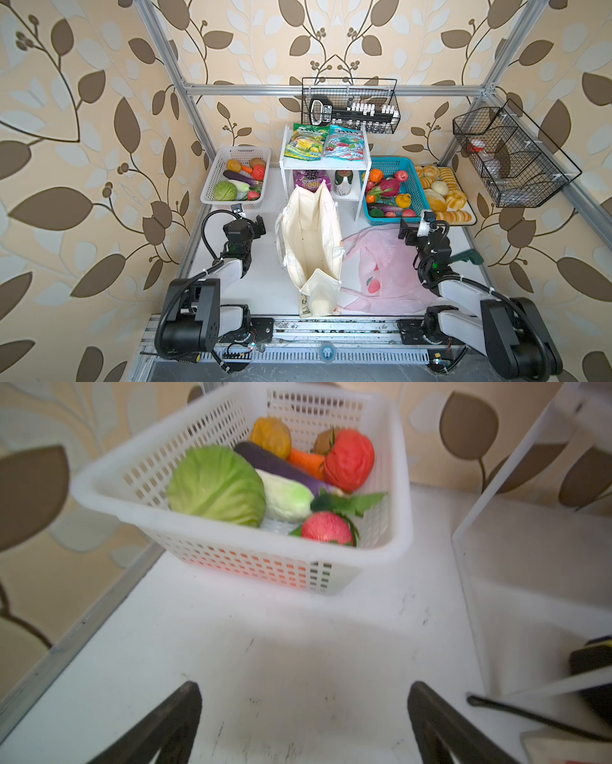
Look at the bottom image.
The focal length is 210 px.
**camera to the vegetable basket at (403, 480) distance pls
(Unit: inches) Format: JSON**
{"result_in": 7.5}

**camera to the surface at (341, 737) distance pls
(Unit: inches) Format: JSON**
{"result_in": 6.5}

**camera to the surface at (394, 647) distance pls
(Unit: inches) Format: JSON**
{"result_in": 8.2}

**camera to the surface at (286, 465) distance pls
(Unit: inches) Format: JSON**
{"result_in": 12.1}

**camera to the surface at (335, 629) distance pls
(Unit: inches) Format: JSON**
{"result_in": 8.5}

**camera to the surface at (493, 727) distance pls
(Unit: inches) Format: JSON**
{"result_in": 6.8}

